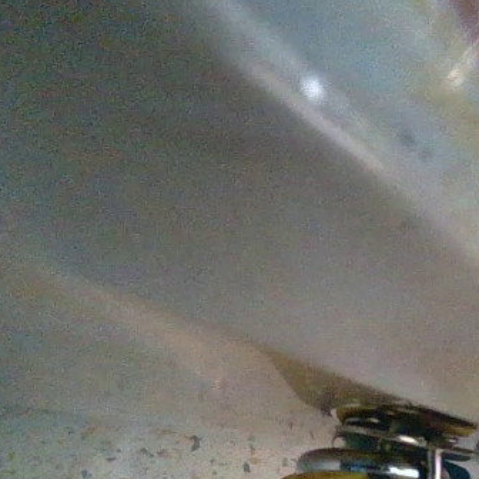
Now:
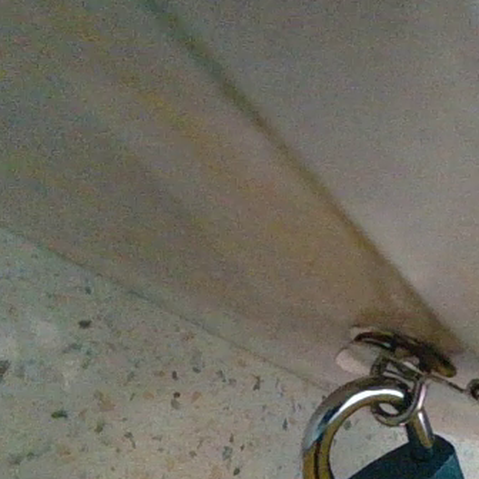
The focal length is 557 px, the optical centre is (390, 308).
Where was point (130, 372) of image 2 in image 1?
out of view
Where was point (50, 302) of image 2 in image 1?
out of view
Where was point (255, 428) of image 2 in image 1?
out of view
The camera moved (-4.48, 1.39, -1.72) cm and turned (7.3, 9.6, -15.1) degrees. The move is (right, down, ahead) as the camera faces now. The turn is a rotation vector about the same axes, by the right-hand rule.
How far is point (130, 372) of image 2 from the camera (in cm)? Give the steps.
In image 1: out of view, so can't triangulate
Depth by eye ≈ 10.5 cm
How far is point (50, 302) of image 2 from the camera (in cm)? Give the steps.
In image 1: out of view, so can't triangulate
Depth by eye ≈ 9.1 cm
